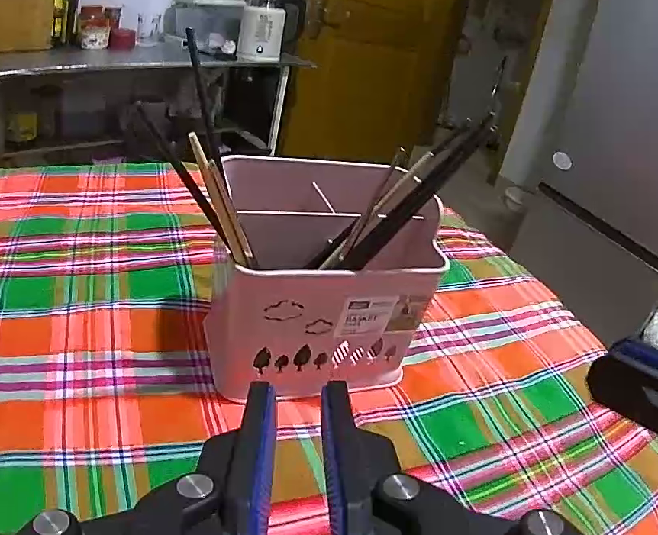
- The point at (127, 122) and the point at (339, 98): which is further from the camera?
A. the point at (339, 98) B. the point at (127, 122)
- A
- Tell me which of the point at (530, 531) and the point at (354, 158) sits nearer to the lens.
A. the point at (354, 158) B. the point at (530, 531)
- B
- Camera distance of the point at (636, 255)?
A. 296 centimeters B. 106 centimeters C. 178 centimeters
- B
